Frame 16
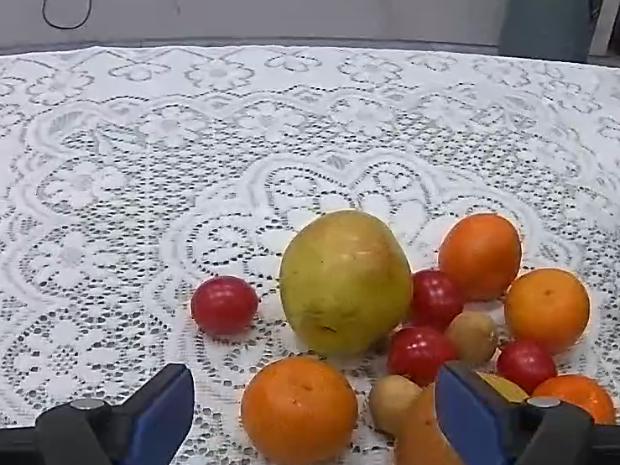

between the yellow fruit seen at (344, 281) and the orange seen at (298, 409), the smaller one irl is the orange.
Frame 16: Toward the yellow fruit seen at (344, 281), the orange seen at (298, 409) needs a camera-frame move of 1.9 cm to the right, 4.7 cm up and 3.4 cm forward.
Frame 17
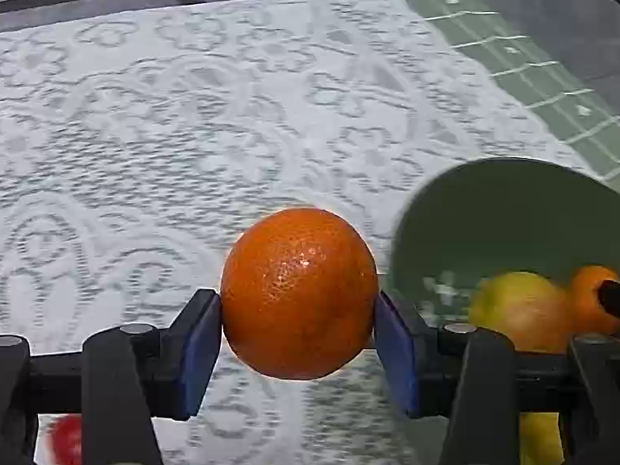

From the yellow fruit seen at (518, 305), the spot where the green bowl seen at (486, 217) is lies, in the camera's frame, 0.2 cm to the left, 3.8 cm up and 5.1 cm forward.
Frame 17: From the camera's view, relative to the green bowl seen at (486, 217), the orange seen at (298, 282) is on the left.
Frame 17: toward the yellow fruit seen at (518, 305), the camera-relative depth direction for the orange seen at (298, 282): farther
